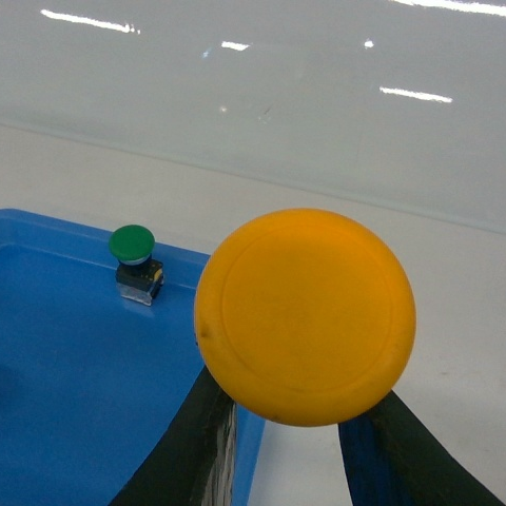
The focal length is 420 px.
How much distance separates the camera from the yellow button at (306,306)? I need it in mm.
69 mm
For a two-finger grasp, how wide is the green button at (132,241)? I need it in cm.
3.4 cm
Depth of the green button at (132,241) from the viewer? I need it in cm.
34.7 cm
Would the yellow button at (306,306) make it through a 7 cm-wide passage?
yes
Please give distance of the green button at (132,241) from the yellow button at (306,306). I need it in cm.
29.8 cm
